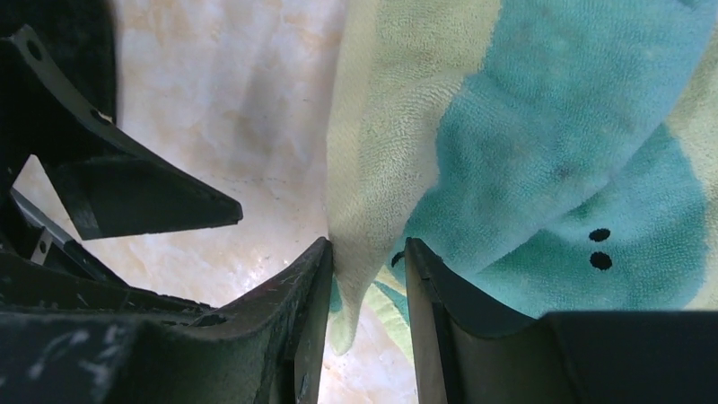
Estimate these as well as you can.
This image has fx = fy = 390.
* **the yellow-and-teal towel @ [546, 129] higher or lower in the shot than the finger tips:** higher
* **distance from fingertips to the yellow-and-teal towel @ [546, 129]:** 8.7 centimetres
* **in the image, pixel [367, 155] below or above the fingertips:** above
